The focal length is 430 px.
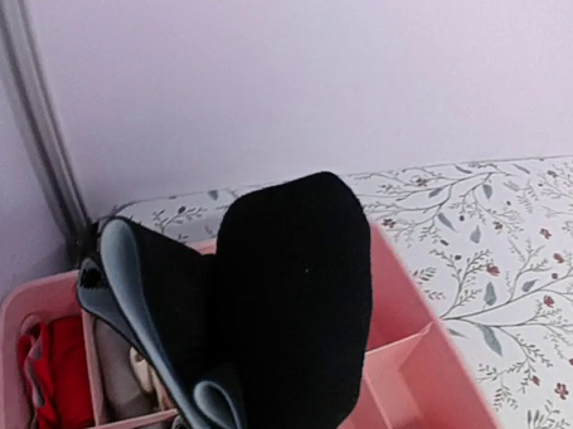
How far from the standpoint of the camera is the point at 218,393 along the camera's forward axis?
7.3 cm

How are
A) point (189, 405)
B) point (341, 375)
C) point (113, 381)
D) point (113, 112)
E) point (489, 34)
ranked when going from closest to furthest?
point (189, 405) < point (341, 375) < point (113, 381) < point (113, 112) < point (489, 34)

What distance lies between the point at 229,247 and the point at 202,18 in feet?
0.992

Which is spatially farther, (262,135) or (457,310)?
(262,135)

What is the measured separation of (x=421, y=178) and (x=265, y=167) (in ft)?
0.653

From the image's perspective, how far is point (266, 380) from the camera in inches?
3.24

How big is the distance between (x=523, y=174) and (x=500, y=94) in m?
0.133

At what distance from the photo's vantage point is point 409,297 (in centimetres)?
31.1

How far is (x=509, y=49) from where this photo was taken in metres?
0.443

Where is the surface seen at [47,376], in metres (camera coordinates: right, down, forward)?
(-0.168, 0.114, 0.255)

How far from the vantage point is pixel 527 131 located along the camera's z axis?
0.548 meters

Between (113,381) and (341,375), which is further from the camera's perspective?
(113,381)

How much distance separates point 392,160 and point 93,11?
37.7 centimetres

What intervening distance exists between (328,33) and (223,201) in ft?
0.697

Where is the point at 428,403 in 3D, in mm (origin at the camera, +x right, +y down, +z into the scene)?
(112, 144, 298)

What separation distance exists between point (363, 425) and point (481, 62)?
16.12 inches

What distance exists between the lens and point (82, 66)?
1.123 feet

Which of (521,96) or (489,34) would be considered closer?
(489,34)

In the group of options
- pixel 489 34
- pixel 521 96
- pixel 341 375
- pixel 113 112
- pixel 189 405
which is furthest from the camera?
pixel 521 96

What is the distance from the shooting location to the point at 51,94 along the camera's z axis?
349mm

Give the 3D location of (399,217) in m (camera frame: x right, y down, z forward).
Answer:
(0.128, 0.002, 0.473)

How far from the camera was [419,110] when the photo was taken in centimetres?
48.0

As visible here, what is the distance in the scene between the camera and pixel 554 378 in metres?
0.337
